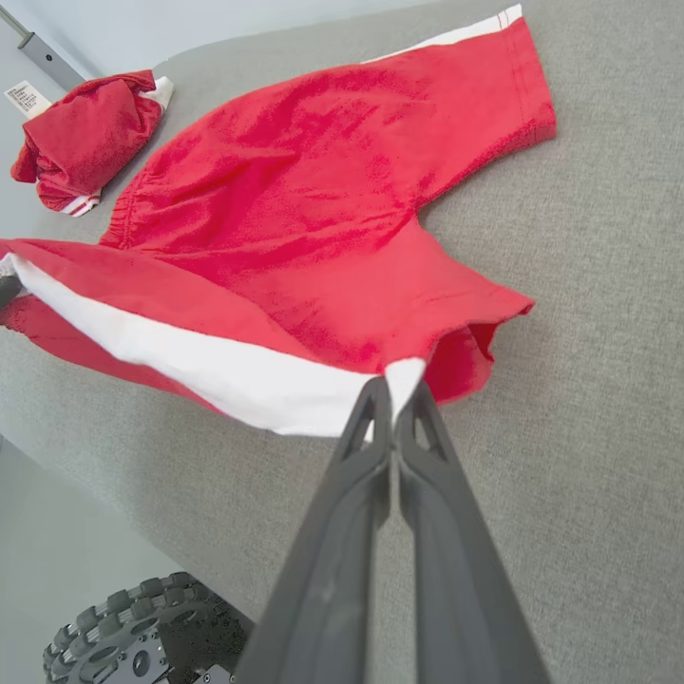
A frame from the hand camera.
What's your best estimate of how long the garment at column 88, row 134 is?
14.8 centimeters.

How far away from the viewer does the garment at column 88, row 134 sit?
41.0 centimeters.

